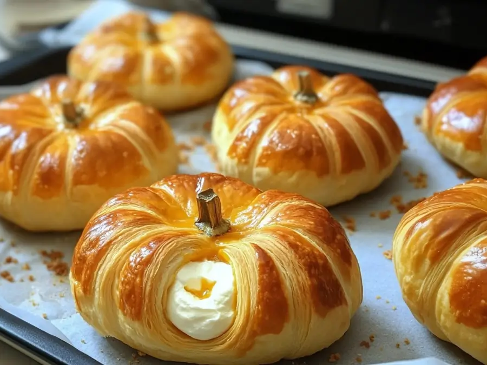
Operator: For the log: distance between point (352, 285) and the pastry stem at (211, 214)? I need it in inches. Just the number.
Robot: 2.3
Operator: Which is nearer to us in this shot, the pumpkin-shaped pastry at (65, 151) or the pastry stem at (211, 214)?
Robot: pastry stem
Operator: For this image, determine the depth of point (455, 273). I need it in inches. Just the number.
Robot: 14.2
